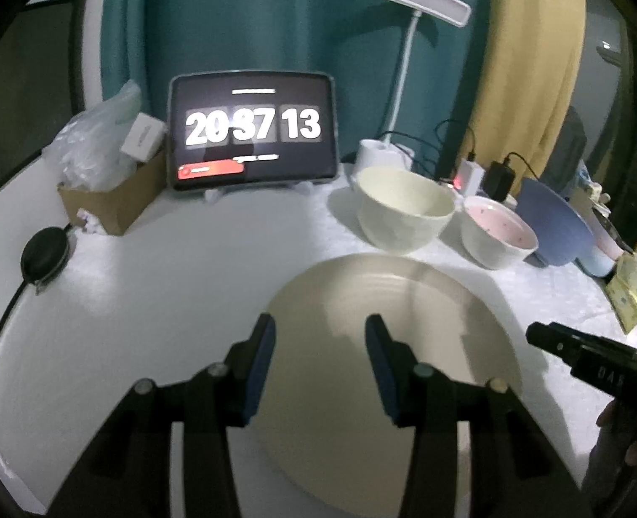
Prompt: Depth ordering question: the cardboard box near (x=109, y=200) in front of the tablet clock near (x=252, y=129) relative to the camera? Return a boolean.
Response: true

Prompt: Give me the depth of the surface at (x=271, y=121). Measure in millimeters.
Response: around 322 mm

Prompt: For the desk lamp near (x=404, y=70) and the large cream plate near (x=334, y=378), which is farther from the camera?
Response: the desk lamp

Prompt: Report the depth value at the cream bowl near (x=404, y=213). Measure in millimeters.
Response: around 227 mm

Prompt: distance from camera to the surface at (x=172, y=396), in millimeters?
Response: around 66 mm

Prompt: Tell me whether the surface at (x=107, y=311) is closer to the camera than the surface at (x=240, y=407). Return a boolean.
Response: false

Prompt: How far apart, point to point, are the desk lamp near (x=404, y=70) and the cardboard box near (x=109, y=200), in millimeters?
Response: around 422 mm

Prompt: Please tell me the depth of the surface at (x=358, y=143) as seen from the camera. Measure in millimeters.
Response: around 408 mm

